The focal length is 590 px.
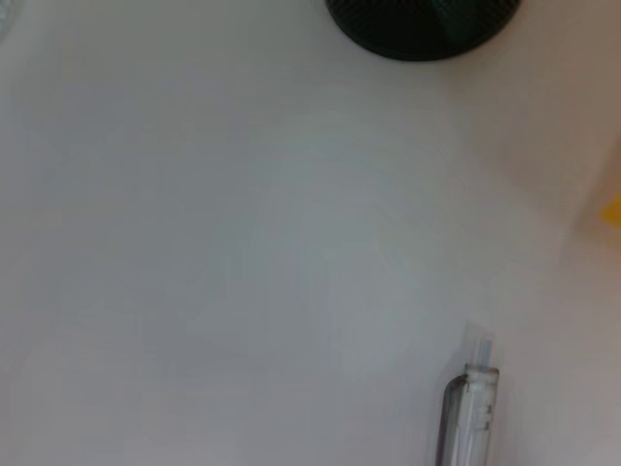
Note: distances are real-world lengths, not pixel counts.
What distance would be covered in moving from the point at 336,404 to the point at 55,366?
0.101 meters

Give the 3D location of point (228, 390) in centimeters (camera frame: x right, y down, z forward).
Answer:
(-3.0, 5.3, 20.0)

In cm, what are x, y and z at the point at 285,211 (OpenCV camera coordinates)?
(-1.1, -0.8, 21.2)

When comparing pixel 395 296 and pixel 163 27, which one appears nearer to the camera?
pixel 395 296

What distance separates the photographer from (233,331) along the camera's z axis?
0.671 feet

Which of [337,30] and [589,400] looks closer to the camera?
[589,400]

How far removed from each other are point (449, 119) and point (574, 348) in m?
0.087

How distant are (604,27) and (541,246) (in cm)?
8.3

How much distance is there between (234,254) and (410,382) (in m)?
0.075

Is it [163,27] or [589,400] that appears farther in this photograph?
[163,27]

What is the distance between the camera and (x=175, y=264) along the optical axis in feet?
0.698

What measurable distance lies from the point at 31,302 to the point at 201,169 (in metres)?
0.078

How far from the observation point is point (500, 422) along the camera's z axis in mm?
187

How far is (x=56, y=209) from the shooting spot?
0.735ft

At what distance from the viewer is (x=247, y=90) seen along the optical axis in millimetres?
224

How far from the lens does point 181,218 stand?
0.710ft

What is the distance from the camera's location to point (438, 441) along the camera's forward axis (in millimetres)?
187

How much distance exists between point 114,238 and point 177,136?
45 millimetres

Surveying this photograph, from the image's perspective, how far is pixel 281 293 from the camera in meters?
0.205

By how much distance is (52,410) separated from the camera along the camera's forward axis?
0.679 ft

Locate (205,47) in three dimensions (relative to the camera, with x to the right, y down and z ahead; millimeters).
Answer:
(-44, -73, 231)
